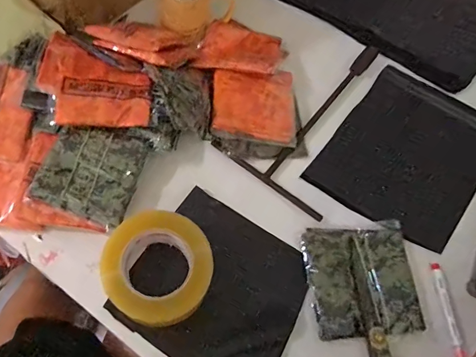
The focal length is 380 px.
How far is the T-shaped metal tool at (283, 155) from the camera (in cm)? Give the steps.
Opposite edges: (236, 163), (379, 50)
True size across the view: about 26.9 cm
Size in pixels = sqrt((379 - 236)^2 + (163 - 50)^2) = 182 px
Depth = focal length * true size / size in pixels = 380 * 26.9 / 182 = 56.2 cm
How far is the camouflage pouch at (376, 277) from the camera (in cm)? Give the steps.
Opposite edges: (376, 222), (400, 335)
True size across the view: about 13.8 cm
Size in pixels = sqrt((400 - 376)^2 + (335 - 222)^2) = 116 px
Depth = focal length * true size / size in pixels = 380 * 13.8 / 116 = 45.2 cm
